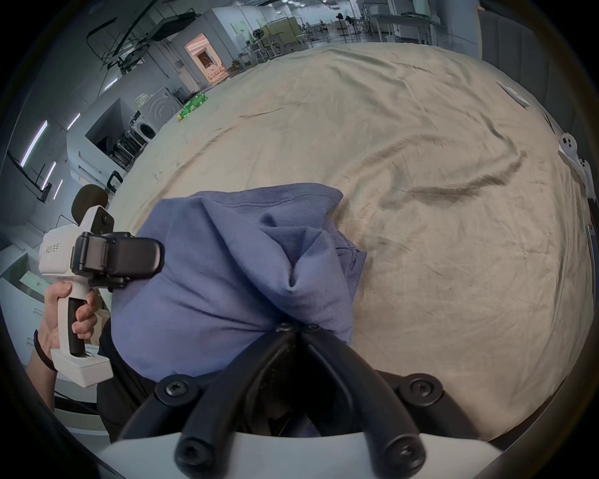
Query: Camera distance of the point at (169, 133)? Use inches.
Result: 20.9 inches
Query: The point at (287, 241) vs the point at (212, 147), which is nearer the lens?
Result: The point at (287, 241)
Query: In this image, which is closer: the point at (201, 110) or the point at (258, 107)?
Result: The point at (258, 107)
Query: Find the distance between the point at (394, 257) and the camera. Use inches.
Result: 4.1 inches
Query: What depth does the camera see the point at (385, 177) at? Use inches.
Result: 5.1 inches
